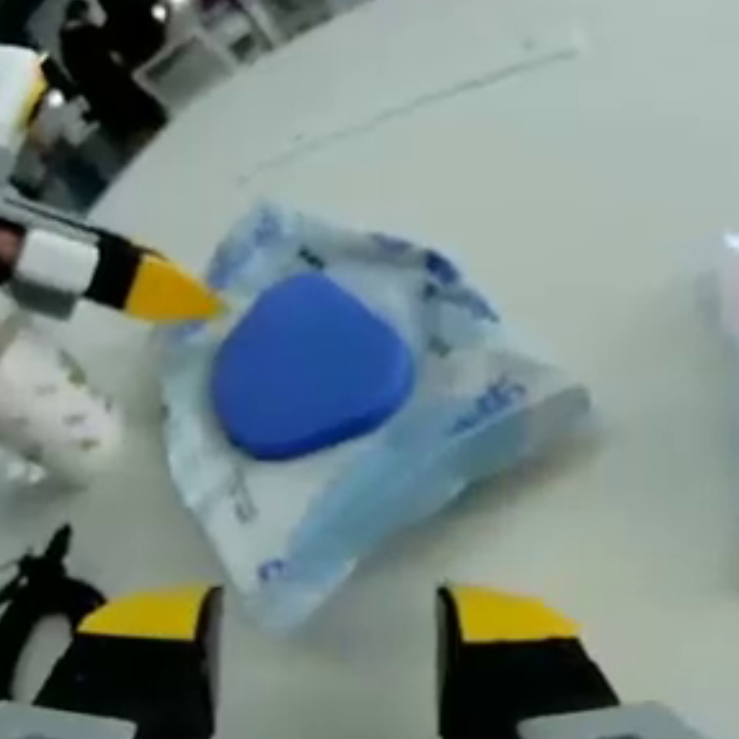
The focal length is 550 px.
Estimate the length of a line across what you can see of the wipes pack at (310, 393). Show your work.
Real size ~ 12.9 cm
Edge pixels: (178, 485), (468, 284)
Size in pixels = sqrt((468 - 178)**2 + (485 - 284)**2) = 353 px
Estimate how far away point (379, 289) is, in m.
0.218
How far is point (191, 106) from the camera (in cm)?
99.5
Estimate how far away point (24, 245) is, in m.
0.191
